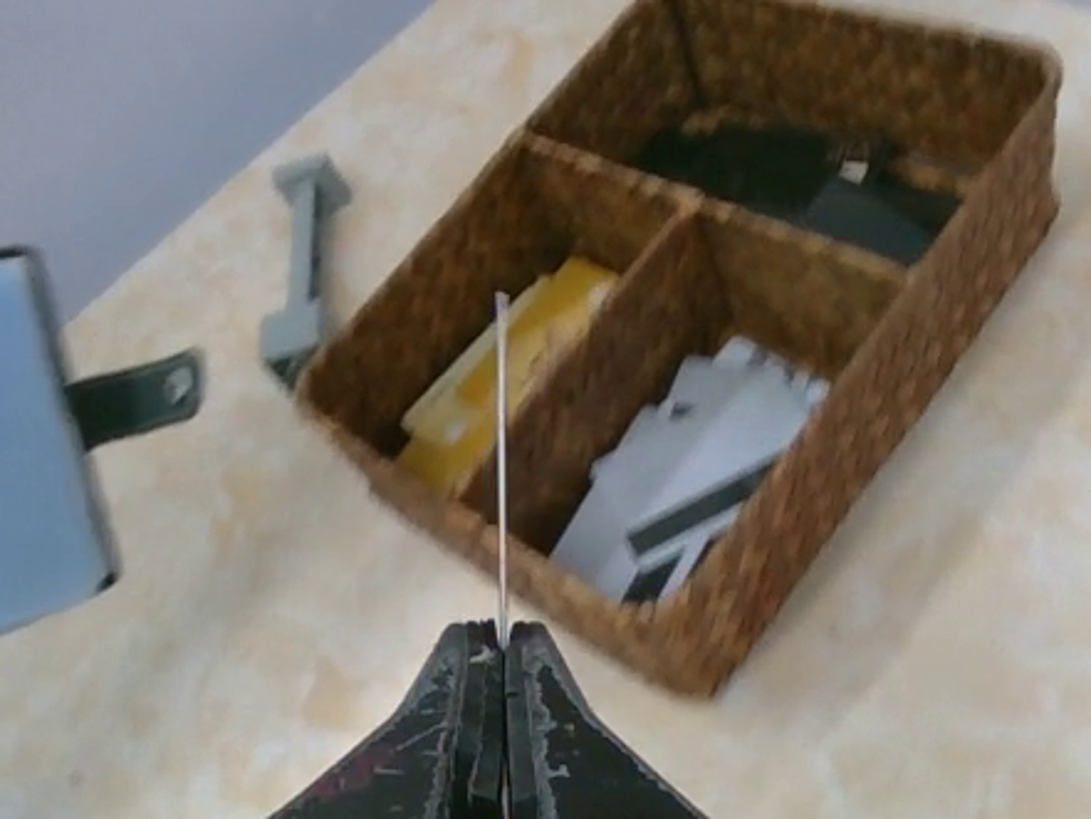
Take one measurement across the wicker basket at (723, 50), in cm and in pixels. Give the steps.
Actual size ≈ 20.1 cm
Opposite edges: (518, 134), (914, 418)
Size in pixels = √((914 - 518)² + (418 - 134)²) = 487 px
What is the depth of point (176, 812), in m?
0.442
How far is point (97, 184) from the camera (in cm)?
64.3
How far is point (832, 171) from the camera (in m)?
0.471
